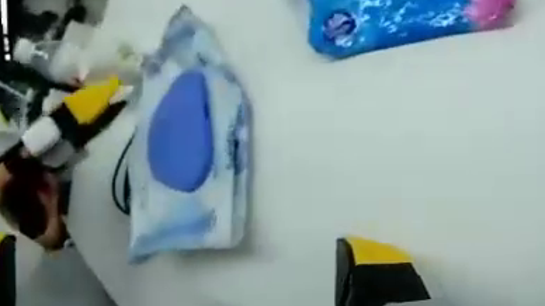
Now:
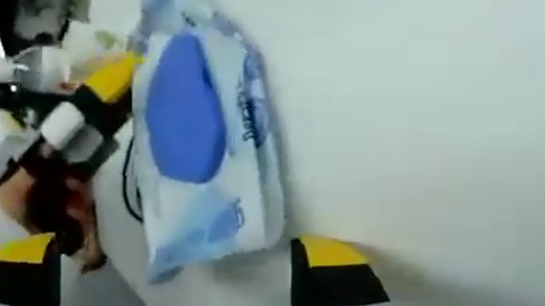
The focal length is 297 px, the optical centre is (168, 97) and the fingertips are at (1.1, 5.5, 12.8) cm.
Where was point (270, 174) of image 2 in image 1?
[240, 197]
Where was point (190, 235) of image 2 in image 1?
[168, 229]
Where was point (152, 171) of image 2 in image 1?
[145, 173]
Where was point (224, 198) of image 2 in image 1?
[201, 206]
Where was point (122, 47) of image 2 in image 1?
[137, 61]
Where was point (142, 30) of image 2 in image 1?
[160, 54]
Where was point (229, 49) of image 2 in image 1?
[229, 94]
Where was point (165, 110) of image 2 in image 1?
[167, 126]
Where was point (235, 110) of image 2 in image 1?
[224, 143]
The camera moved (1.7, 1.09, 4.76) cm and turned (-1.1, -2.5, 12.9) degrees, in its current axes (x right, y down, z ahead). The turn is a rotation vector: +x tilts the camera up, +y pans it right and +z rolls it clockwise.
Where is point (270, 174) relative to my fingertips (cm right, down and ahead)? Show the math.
Same point in image 1: (240, 197)
Lens distortion: small
With the camera's turn undone = (240, 197) rotated by (1.1, 2.5, -12.9) degrees = (273, 172)
Disparity in x = 273 - 270 = 3 px, too small to triangulate
Depth ≈ 12.1 cm
Right of the camera ≈ 4.4 cm
Down from the camera ≈ 3.3 cm
Offset = (right, down, depth) - fingertips = (4.4, 3.3, 12.1) - (1.1, 5.5, 12.8) = (3.3, -2.2, -0.7) cm
Between the fingers? no
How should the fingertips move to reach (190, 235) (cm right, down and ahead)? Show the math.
Same point in image 1: (168, 229)
Lens distortion: noticeable, but triangulation still works here
With the camera's turn undone = (168, 229) rotated by (1.1, 2.5, -12.9) degrees = (210, 218)
Disparity in x = 210 - 190 = 20 px
Pixels from centre = 210 - 168 = 42 px
Depth = (focal length · move right - pixels from centre · move ahead) / disparity = (297 · 1.7 - 42 · 4.76) / 20 = (504.9 - 199.92) / 20 = 304.98 / 20 = 15.2 cm
Right of the camera ≈ 1.2 cm
Down from the camera ≈ 7.6 cm
Offset = (right, down, depth) - fingertips = (1.2, 7.6, 15.2) - (1.1, 5.5, 12.8) = (0.1, 2.1, 2.4) cm
Between the fingers? no
